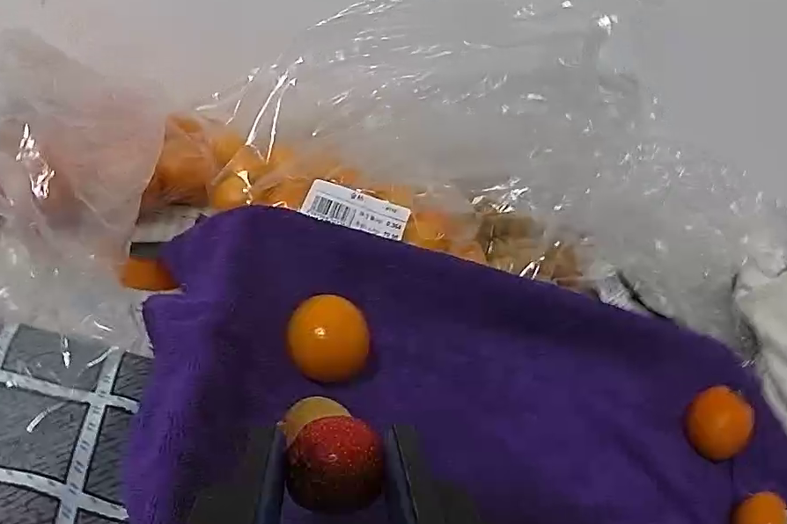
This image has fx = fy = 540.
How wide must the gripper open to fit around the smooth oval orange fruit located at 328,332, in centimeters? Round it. 3 cm
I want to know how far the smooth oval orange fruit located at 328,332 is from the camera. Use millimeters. 202 mm
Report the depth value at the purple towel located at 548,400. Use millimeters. 251 mm
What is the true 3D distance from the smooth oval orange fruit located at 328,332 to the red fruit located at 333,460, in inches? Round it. 4 in
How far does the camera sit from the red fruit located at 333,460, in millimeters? 111 mm
